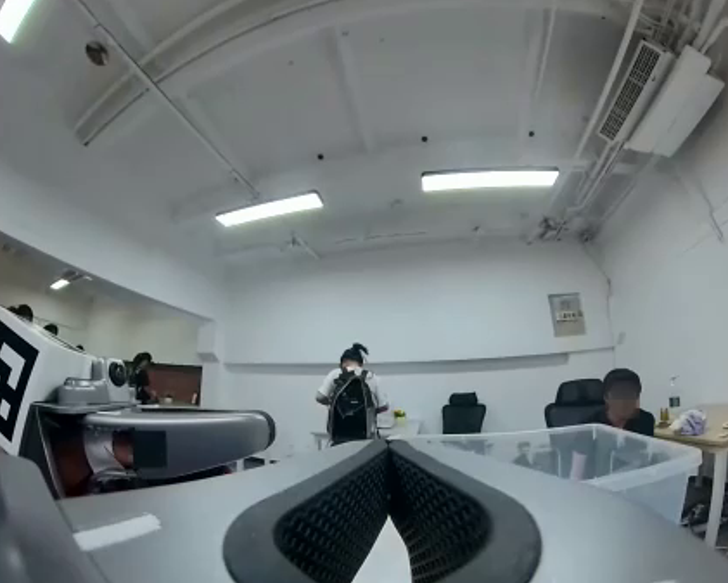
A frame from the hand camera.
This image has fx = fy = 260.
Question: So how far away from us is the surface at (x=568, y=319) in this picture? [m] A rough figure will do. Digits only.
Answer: 2.66

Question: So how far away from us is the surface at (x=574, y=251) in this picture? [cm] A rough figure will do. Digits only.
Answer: 288

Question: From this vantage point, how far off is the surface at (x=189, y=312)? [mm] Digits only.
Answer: 3361

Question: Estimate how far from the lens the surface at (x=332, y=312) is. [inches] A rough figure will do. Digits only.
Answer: 139

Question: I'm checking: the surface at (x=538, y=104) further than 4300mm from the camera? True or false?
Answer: False

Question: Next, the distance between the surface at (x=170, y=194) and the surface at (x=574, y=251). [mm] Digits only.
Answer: 5354

